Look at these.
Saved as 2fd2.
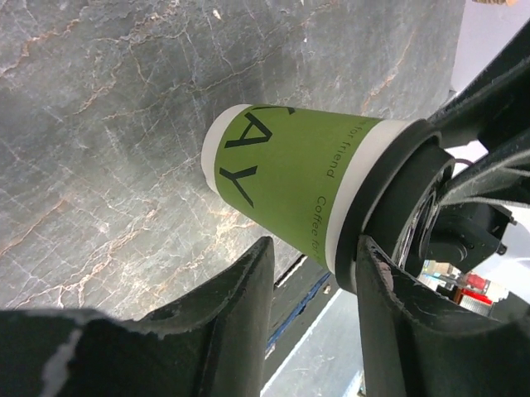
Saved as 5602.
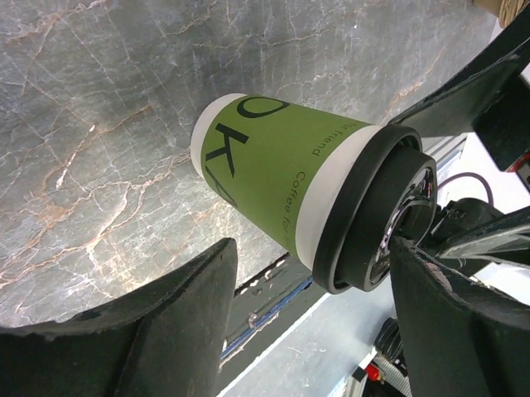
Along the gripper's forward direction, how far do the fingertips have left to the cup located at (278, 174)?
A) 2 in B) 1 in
B) 1 in
